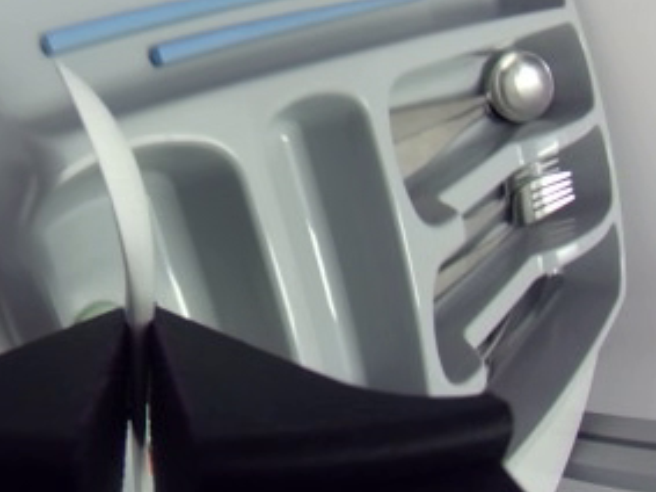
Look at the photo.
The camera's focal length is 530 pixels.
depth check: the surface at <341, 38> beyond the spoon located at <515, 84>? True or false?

False

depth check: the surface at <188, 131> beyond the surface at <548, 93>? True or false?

False

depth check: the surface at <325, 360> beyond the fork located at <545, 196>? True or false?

False

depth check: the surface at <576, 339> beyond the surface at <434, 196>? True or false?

True

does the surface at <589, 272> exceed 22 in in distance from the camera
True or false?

False

